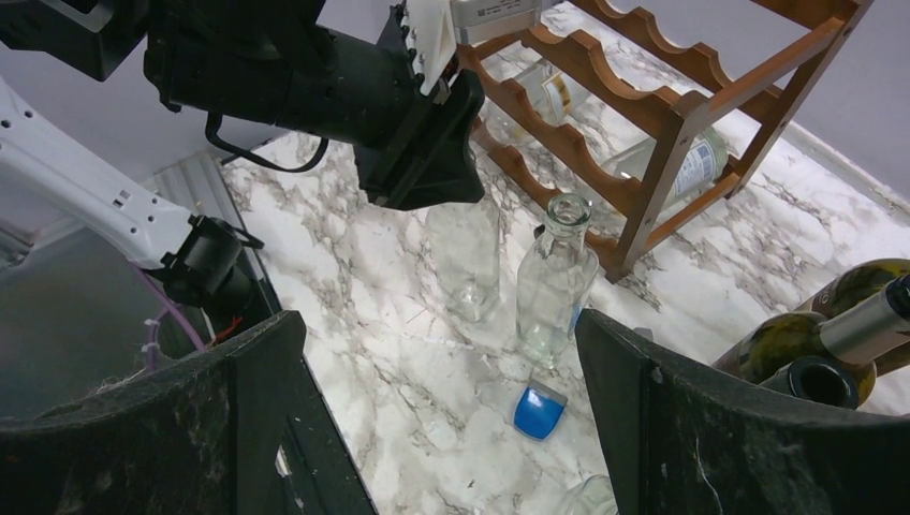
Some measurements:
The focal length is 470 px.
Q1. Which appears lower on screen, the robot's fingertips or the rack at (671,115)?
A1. the robot's fingertips

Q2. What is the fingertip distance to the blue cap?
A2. ~36.2 centimetres

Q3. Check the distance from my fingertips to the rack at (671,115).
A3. ~28.1 centimetres

